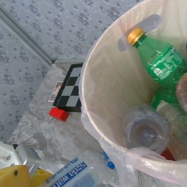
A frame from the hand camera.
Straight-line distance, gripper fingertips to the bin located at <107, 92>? Around 21.4 cm to the bin located at <107, 92>.
